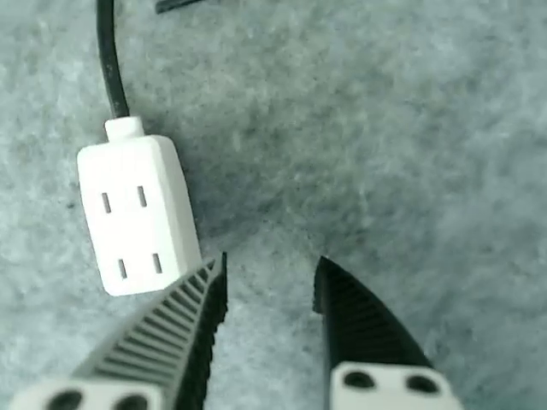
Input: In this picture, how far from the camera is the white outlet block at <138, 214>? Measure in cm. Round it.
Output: 12 centimetres from the camera.
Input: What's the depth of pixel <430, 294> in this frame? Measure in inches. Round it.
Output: About 5 inches from the camera.
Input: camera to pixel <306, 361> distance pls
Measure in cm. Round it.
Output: I'd estimate 14 centimetres.
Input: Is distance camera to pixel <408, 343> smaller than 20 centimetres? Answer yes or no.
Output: yes
